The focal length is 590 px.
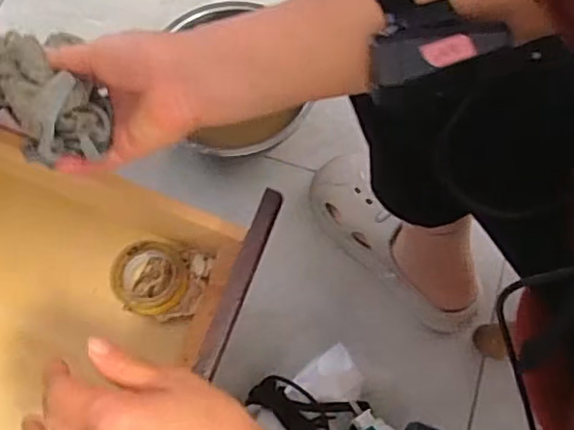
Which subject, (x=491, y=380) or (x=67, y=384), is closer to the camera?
(x=67, y=384)

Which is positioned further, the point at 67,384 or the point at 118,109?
the point at 118,109

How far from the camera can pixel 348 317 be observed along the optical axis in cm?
71.2

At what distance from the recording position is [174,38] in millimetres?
342

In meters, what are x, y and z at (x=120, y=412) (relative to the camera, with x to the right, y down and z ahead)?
(-0.080, 0.094, 0.286)

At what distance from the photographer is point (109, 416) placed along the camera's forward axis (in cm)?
28.6

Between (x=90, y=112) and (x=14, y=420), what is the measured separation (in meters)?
0.287

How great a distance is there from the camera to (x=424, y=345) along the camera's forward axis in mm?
697

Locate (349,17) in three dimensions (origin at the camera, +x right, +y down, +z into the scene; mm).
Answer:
(34, -106, 316)

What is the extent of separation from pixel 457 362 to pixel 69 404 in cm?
49.9

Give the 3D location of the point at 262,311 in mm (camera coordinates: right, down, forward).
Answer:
(-28, 114, 701)

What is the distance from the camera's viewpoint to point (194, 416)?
293 millimetres

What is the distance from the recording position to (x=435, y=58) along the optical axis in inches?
11.23

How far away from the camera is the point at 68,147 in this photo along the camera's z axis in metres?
0.387

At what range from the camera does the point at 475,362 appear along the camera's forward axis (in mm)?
686

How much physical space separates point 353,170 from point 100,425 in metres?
0.467

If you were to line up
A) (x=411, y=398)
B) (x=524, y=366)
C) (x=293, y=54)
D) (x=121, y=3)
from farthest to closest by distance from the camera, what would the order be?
(x=121, y=3) > (x=411, y=398) > (x=524, y=366) > (x=293, y=54)

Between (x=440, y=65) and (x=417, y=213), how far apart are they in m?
0.274

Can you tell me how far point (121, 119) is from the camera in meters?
0.381

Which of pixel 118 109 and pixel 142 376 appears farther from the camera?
pixel 118 109

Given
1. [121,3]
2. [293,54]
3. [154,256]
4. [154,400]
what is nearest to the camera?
[154,400]

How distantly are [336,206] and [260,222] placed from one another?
296mm

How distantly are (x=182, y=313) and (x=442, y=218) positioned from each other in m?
0.247
